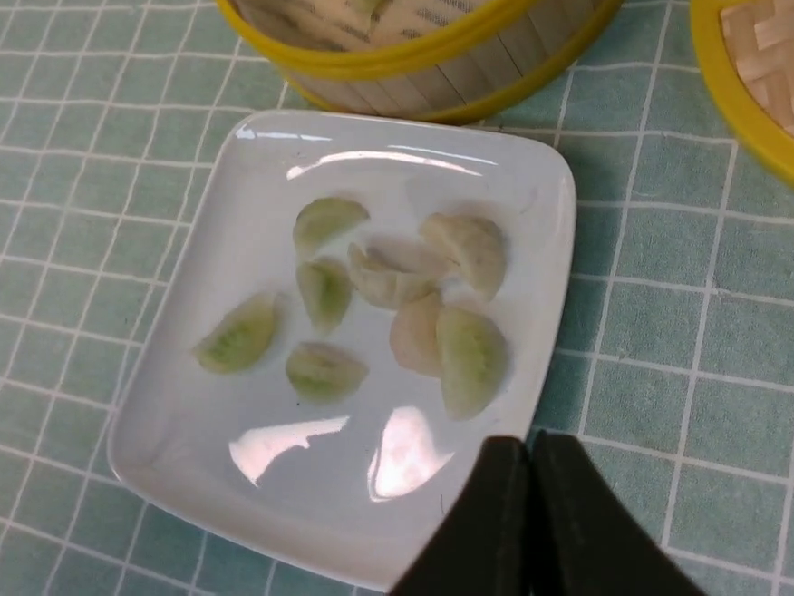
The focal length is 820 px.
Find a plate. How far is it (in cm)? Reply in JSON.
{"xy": [325, 485], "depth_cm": 43.3}
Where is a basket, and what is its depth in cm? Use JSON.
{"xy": [450, 75], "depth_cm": 43.4}
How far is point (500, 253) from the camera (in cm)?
43.0
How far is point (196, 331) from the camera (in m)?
0.487
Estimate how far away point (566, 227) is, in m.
0.409
